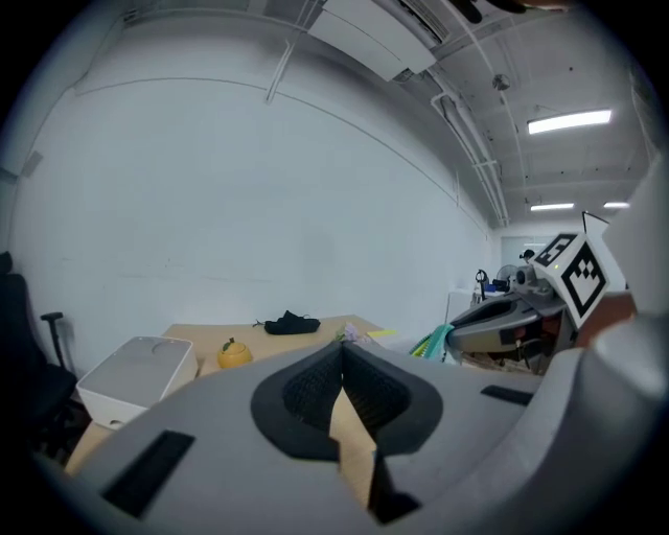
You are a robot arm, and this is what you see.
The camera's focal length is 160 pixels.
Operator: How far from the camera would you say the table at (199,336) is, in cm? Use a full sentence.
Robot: In camera coordinates, the table at (199,336) has a depth of 46.4 centimetres.
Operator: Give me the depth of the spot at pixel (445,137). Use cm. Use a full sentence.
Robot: Along the camera's viewing axis, the spot at pixel (445,137) is 188.0 centimetres out.
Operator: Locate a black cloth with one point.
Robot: (293,324)
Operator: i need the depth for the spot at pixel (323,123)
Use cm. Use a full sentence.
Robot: The camera sees the spot at pixel (323,123) at a depth of 83.1 centimetres.
